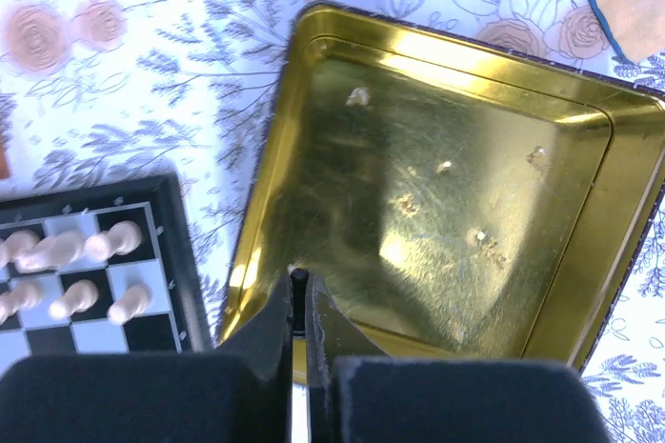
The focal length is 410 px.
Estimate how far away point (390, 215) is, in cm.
23.3
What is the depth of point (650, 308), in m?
0.232
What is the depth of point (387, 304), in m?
0.240
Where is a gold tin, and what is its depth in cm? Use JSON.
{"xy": [465, 167], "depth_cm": 22.6}
